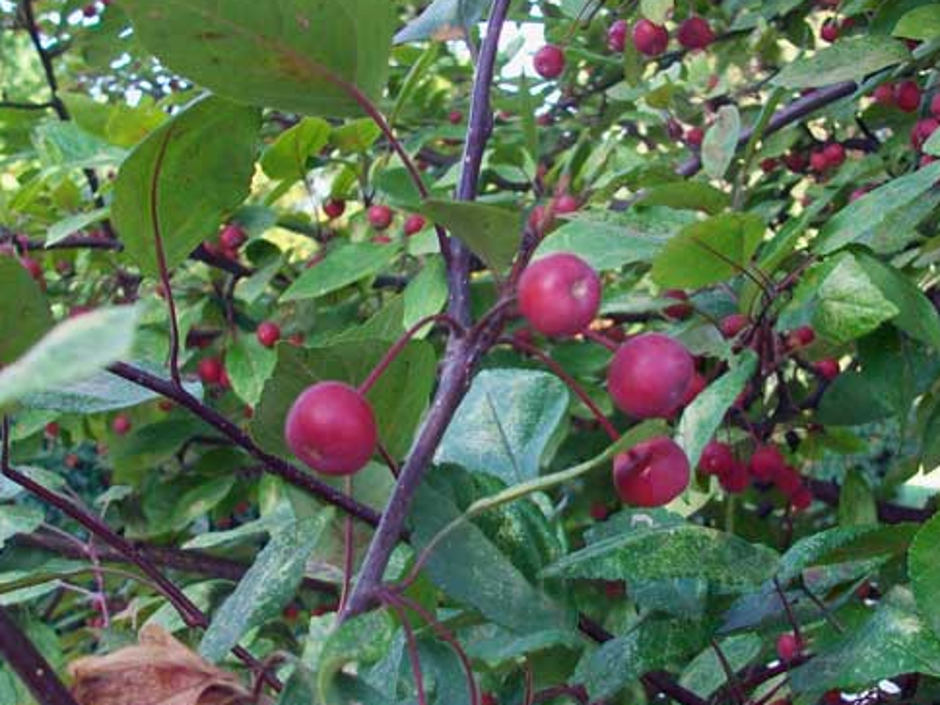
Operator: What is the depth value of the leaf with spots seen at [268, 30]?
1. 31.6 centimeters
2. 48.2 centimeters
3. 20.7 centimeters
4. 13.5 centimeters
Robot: 1. 31.6 centimeters
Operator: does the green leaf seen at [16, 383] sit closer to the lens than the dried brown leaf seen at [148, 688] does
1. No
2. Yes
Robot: 2. Yes
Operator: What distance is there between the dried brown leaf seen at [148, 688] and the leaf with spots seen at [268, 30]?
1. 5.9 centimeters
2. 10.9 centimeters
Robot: 2. 10.9 centimeters
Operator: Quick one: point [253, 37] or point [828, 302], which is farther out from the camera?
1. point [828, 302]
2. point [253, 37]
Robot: 1. point [828, 302]
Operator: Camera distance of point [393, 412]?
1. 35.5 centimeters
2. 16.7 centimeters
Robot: 1. 35.5 centimeters
